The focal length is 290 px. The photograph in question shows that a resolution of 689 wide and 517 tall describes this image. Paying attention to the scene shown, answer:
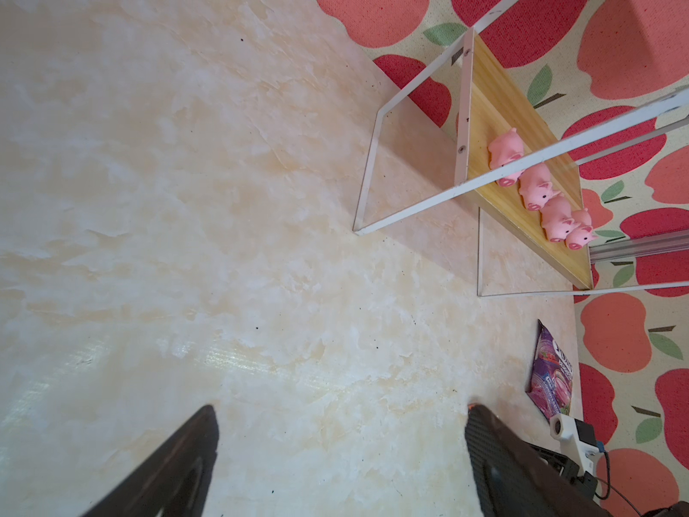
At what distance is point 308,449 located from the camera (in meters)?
0.297

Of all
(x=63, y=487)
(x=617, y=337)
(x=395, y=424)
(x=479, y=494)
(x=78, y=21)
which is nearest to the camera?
(x=479, y=494)

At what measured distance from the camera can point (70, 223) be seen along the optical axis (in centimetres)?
22.1

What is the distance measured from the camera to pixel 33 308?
0.663 feet

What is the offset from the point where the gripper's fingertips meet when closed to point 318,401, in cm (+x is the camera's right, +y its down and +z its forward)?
(-2.7, 9.3, 21.6)

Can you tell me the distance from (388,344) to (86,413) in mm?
297

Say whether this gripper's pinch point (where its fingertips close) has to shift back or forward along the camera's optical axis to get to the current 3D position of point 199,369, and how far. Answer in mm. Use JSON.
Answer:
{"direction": "forward", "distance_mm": 158}

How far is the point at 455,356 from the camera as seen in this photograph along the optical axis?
1.498 ft

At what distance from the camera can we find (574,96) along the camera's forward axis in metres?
0.476

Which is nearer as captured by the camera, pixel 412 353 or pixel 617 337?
pixel 412 353

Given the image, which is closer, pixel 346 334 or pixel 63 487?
pixel 63 487

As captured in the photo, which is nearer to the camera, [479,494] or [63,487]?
[479,494]

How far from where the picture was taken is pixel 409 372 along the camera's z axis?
394 millimetres

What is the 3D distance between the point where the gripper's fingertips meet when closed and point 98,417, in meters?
0.220

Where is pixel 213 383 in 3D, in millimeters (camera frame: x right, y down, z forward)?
(-115, 103, 257)

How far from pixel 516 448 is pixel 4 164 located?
0.332 m

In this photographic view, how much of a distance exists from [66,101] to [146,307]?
0.552ft

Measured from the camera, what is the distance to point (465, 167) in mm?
256

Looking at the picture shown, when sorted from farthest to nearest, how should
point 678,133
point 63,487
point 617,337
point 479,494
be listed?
1. point 617,337
2. point 678,133
3. point 63,487
4. point 479,494

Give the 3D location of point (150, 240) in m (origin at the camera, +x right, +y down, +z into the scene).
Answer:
(-0.167, -0.014, 0.249)

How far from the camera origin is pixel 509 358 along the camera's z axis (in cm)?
54.3

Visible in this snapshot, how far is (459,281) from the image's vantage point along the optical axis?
1.637 ft

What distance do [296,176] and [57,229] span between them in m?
0.216

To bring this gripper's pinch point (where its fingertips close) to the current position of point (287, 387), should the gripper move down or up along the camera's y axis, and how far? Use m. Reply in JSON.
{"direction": "down", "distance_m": 0.072}

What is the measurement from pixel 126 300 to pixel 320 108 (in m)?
0.303

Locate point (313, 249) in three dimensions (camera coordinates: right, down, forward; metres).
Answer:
(-0.036, -0.010, 0.341)

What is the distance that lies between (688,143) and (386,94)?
549 mm
